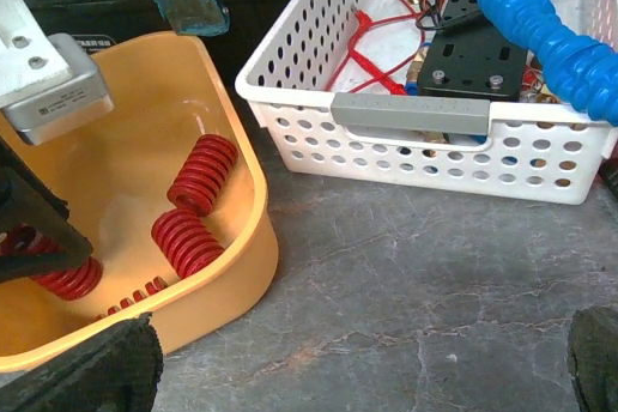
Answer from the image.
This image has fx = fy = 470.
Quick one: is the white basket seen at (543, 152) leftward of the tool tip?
no
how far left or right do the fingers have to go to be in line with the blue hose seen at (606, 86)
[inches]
4.0 inches to the right
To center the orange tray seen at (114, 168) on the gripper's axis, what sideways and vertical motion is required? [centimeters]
18.5 centimeters to the left, then 8.2 centimeters down
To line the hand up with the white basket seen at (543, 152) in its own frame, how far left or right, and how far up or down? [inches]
3.9 inches to the right, then 0.9 inches down
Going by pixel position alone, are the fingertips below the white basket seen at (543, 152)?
yes
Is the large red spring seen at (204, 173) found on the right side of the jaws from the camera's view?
no
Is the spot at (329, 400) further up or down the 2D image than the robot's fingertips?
down
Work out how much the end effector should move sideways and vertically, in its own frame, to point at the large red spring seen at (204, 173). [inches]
3.9 inches to the left, then 2.5 inches down
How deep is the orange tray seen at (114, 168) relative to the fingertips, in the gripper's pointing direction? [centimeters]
24.9 centimeters
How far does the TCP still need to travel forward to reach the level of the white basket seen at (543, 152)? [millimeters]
151 millimeters
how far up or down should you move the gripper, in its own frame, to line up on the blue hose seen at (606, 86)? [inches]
0.9 inches up
